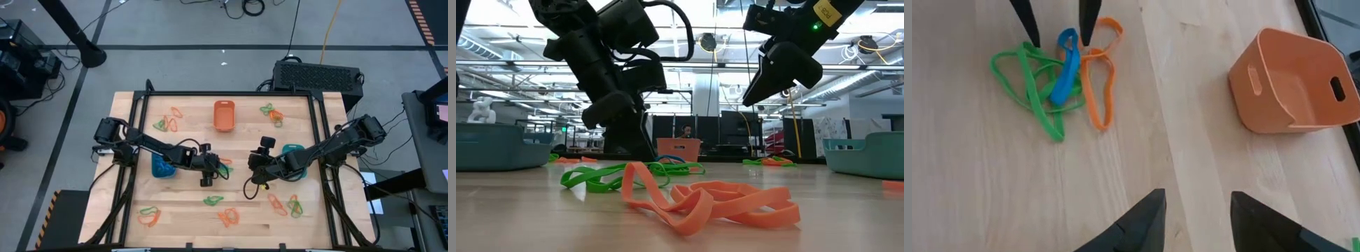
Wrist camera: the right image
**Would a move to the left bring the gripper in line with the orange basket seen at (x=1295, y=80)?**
no

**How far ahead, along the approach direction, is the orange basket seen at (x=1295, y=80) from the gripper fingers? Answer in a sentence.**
The approach-axis offset between the TCP and the orange basket seen at (x=1295, y=80) is 28.5 centimeters.

